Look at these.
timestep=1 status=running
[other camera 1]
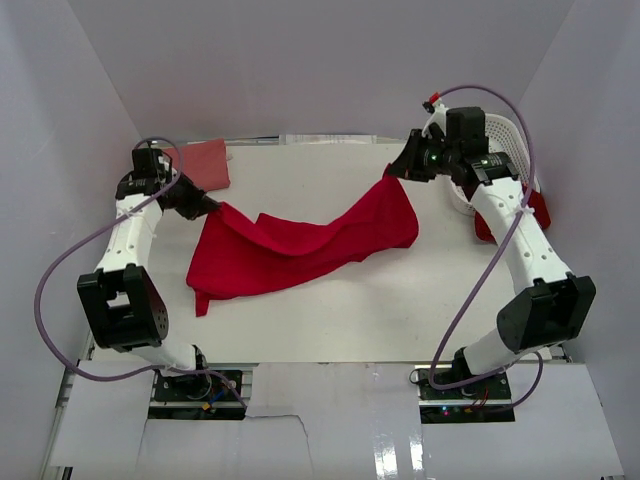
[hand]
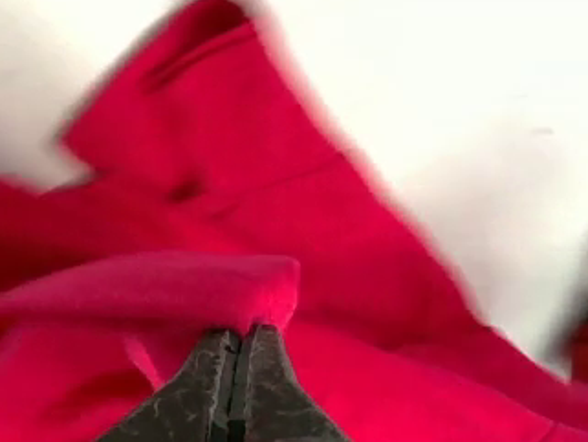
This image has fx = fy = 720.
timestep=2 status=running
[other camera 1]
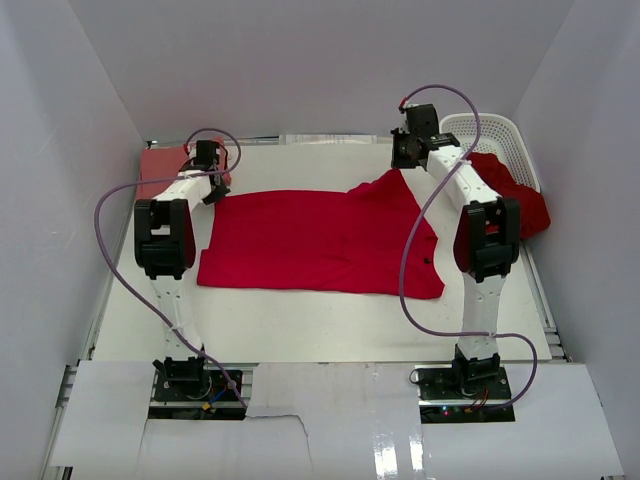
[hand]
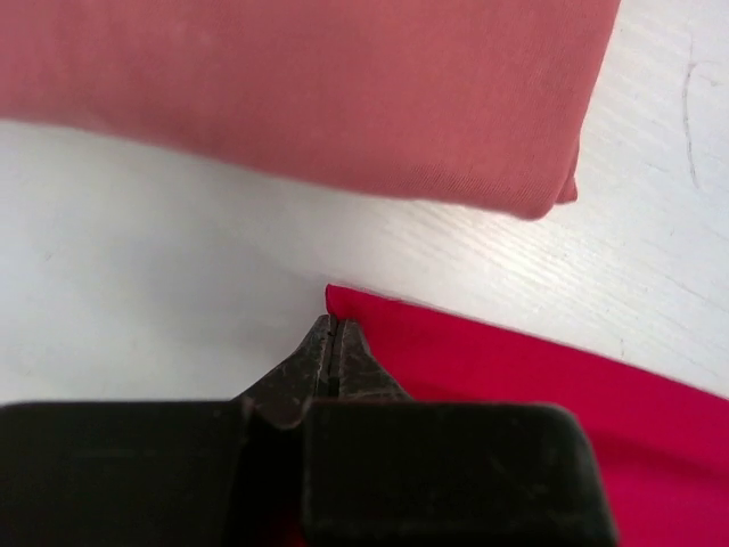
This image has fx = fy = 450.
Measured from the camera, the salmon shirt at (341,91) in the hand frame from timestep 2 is 111 mm away.
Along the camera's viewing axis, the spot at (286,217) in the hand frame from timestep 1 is 382 mm out.
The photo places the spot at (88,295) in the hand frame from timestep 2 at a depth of 156 mm.
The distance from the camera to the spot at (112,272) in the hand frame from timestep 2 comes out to 154 mm.
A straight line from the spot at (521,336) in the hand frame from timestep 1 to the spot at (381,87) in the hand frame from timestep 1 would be 394 mm long.
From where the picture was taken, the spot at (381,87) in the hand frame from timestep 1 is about 401 mm away.
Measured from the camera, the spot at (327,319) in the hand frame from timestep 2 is 142 mm away.
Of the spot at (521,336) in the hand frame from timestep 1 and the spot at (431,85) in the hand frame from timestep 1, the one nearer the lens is the spot at (431,85) in the hand frame from timestep 1.
